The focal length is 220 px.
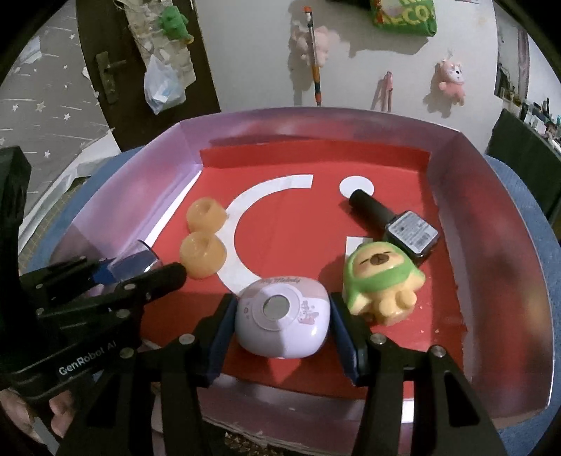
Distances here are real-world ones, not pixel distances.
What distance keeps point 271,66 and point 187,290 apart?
1.314m

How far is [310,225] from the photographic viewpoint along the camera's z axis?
16.9 centimetres

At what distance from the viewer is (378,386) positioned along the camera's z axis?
0.051 m

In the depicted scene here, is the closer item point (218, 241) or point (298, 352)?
point (298, 352)

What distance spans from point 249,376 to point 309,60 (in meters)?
1.202

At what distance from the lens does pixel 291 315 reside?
0.321ft

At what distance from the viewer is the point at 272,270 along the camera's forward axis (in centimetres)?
14.8

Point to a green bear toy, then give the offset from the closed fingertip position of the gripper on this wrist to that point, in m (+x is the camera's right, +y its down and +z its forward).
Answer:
[380, 281], offset (0.046, -0.019, -0.036)

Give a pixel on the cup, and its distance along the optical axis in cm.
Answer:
(135,261), 12.5 cm

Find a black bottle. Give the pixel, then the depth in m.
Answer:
(393, 221), 0.133 m

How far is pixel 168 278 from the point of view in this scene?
12.5 cm

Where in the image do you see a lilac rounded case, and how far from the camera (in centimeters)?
(282,321), 9.7 centimeters

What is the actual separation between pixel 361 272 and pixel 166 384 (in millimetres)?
95

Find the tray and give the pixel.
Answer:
(491, 210)

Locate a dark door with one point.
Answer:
[109,70]

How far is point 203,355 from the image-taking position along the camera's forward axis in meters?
0.070

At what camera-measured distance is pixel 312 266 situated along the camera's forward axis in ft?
0.479

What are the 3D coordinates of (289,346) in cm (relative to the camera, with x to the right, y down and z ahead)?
(0.4, 4.8, 9.3)

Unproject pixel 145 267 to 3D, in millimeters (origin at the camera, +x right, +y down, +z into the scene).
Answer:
(-94, 16, 128)

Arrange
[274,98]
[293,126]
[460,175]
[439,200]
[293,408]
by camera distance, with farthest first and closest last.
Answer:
[274,98] > [293,126] > [439,200] > [460,175] > [293,408]

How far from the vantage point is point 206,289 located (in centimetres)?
14.4

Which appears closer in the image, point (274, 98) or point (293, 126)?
point (293, 126)

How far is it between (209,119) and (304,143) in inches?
4.46
